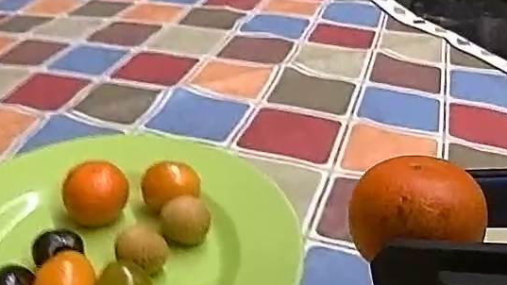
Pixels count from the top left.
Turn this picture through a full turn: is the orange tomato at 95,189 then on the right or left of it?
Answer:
left
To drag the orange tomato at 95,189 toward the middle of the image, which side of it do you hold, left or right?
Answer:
right
